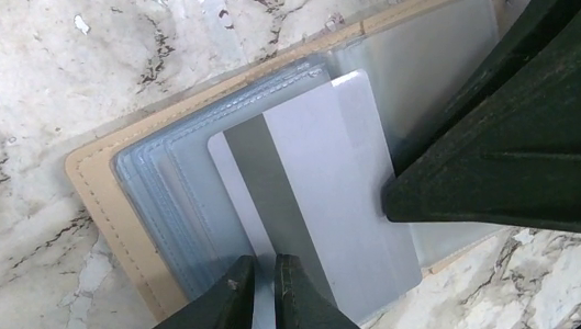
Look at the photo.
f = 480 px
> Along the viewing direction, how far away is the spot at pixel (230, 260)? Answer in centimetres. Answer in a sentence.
The spot at pixel (230, 260) lies at roughly 15.0 centimetres from the camera.
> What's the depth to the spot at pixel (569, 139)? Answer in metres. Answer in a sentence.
The spot at pixel (569, 139) appears at a camera distance of 0.134 metres.
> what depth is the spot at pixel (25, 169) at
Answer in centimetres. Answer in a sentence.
The distance from the camera to the spot at pixel (25, 169) is 13.1 centimetres.
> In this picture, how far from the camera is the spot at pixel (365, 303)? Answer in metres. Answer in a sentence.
The distance from the camera to the spot at pixel (365, 303) is 0.174 metres.
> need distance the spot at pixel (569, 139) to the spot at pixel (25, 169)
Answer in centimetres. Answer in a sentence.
The real-world distance between the spot at pixel (569, 139) and the spot at pixel (25, 169) is approximately 15.2 centimetres.
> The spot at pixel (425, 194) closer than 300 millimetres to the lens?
yep
